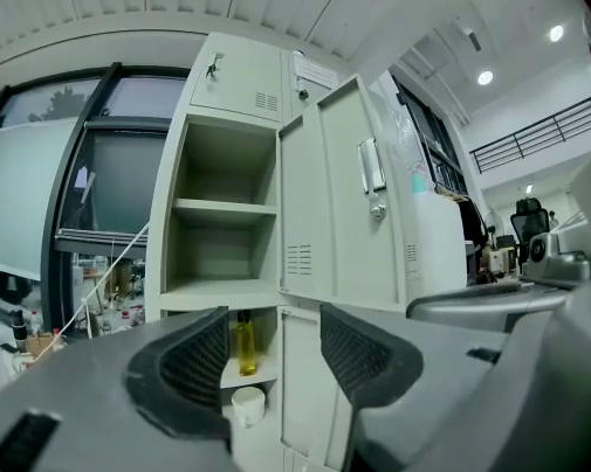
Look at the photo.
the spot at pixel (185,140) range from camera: 427 mm
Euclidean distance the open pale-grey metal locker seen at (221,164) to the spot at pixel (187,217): 252 mm
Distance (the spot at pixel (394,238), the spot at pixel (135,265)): 1308 mm
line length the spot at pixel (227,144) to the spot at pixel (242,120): 112 mm
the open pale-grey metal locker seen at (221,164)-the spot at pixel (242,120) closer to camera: The spot at pixel (242,120)
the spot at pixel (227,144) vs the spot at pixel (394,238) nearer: The spot at pixel (394,238)
